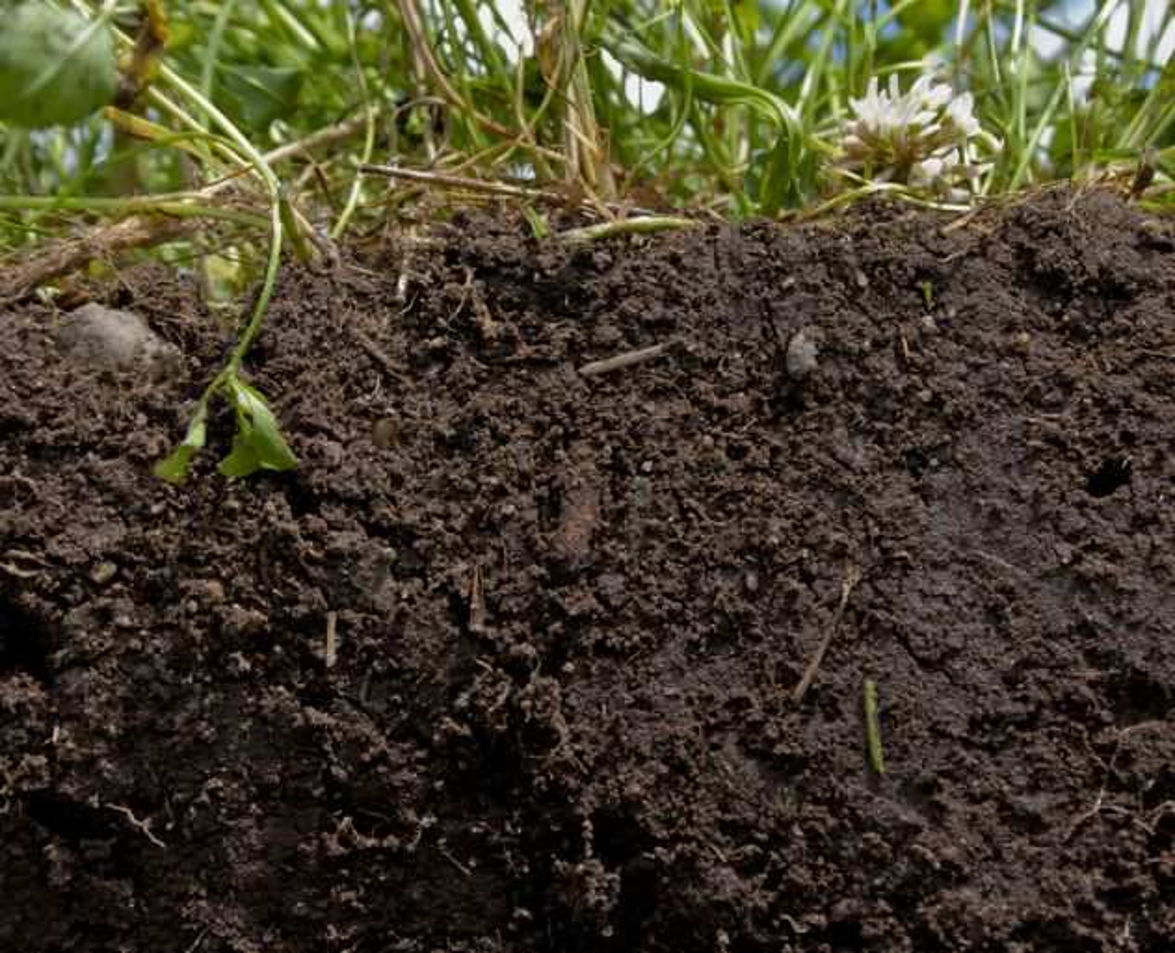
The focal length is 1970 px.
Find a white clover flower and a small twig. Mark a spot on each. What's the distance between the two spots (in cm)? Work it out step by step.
White clover flower: pixel (917, 138), depth ≈ 27.1 cm
Small twig: pixel (460, 182), depth ≈ 25.8 cm
Difference in the image plane ≈ 6.3 cm
Depth difference = 27.1 - 25.8 = 1.3 cm
Straight-line distance = √(difference in the image plane² + depth difference²) = √(6.3² + 1.3²) = 6.4 cm
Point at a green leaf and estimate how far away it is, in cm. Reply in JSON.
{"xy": [253, 435], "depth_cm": 23.3}
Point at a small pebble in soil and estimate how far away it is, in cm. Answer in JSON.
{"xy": [116, 342], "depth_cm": 24.9}
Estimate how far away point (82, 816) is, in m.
0.237
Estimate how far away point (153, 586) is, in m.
0.238
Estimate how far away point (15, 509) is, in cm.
23.8
